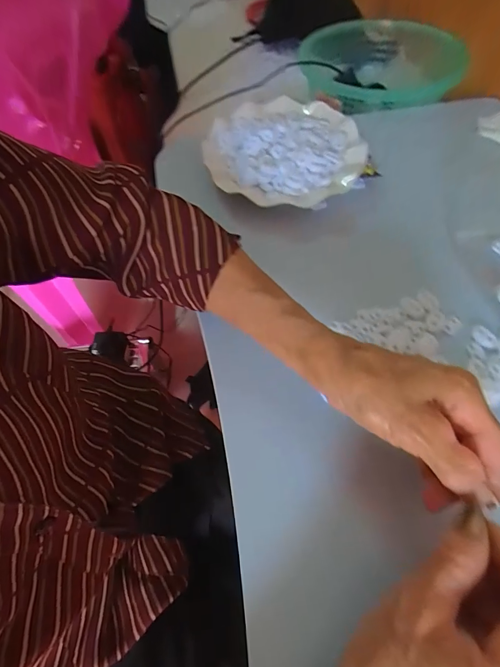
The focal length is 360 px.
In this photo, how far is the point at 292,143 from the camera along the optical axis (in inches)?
16.07

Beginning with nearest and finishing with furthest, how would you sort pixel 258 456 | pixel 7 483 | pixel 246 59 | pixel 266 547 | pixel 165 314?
pixel 7 483
pixel 266 547
pixel 258 456
pixel 246 59
pixel 165 314

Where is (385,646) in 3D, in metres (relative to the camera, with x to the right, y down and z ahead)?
(0.062, 0.143, 0.164)

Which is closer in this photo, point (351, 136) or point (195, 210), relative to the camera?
point (195, 210)

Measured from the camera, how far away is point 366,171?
15.78 inches

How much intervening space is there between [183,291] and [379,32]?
22.33 inches

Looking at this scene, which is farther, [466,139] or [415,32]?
[415,32]

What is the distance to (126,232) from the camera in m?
0.286

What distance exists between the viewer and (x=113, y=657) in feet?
1.014

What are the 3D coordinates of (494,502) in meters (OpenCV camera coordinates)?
(0.133, 0.092, 0.196)

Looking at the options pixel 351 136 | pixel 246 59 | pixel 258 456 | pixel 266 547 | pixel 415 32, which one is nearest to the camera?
pixel 266 547

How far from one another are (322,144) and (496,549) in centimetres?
39.7

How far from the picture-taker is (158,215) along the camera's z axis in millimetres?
291

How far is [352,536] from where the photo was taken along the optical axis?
10.12 inches

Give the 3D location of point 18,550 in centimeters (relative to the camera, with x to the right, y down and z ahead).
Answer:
(-14.6, 13.7, 22.8)

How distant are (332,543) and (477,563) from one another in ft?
0.359

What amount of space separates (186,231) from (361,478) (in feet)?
0.760

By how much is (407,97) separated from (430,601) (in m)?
0.568

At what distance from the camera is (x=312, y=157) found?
0.390 metres

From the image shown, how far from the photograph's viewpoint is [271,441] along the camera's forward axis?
0.314 m

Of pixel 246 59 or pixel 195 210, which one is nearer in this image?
pixel 195 210

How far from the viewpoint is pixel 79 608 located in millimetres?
280

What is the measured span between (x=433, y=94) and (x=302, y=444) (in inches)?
20.23
